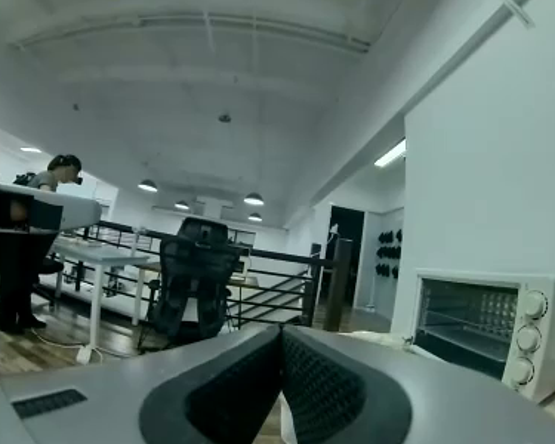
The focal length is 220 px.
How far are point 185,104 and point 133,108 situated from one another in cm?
115.6

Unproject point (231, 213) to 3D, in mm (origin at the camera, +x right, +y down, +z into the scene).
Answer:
(-1111, -196, 5358)

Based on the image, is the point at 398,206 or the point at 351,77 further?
the point at 398,206

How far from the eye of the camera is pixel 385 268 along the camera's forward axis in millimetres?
4087

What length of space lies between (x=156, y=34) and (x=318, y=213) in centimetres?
395.9

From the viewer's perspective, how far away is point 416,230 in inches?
45.69

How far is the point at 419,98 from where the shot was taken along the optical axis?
1.198m

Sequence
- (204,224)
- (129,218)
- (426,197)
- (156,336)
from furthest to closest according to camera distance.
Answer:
(129,218) > (156,336) > (204,224) > (426,197)

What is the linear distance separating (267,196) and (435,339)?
4.918 meters

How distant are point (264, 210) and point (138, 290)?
364.2 cm

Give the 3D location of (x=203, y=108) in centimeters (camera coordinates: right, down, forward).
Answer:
(-133.7, -202.3, 366.3)

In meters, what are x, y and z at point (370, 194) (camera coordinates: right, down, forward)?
(1.991, -0.584, 4.539)

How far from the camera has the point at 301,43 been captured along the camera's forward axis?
226.3 cm

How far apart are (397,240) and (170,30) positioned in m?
4.876

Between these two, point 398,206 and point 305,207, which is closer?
point 398,206

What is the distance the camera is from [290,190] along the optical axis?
17.025ft

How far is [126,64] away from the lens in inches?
102.87

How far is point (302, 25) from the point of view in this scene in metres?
1.904

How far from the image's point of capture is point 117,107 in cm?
357.6

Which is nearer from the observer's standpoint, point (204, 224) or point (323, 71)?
point (204, 224)

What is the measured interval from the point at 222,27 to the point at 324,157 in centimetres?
224.9

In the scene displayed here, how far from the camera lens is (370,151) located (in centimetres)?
203.9

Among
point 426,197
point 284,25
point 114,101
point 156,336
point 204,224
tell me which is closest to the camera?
point 426,197
